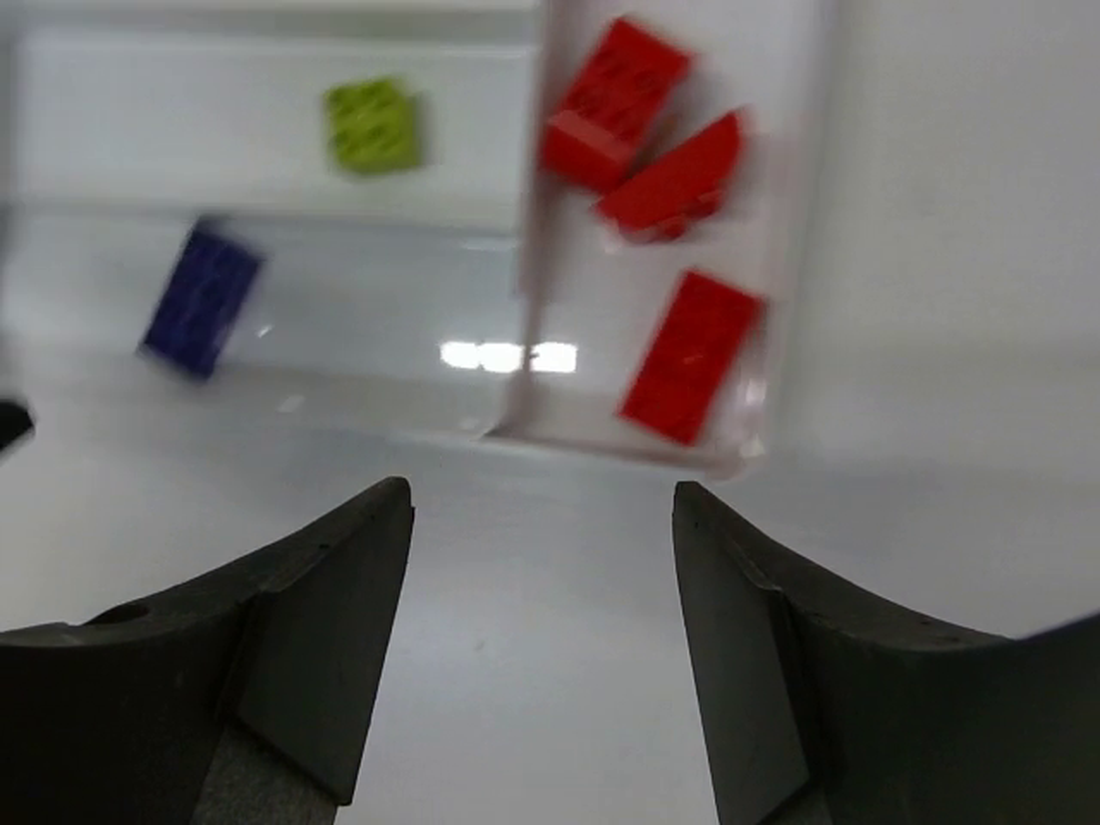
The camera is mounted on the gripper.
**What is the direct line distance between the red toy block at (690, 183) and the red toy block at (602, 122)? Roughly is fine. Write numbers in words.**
four centimetres

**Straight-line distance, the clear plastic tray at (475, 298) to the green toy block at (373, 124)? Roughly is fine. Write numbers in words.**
eight centimetres

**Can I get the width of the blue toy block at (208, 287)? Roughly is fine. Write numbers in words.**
three centimetres

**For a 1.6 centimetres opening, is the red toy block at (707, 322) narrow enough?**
no

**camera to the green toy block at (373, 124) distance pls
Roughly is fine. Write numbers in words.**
twenty-six centimetres

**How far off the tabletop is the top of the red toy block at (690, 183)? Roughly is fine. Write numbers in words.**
three centimetres

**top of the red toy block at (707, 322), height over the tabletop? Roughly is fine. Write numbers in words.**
two centimetres

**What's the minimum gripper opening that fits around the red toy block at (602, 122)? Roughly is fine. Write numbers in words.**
three centimetres

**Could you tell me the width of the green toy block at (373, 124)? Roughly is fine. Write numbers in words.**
three centimetres

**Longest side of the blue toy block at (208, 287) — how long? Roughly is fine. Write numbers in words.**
six centimetres

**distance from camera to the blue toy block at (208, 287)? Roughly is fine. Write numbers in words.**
twenty-nine centimetres

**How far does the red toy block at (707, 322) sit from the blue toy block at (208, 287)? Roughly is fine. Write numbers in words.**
twenty-one centimetres

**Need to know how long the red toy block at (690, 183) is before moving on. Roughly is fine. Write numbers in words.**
five centimetres

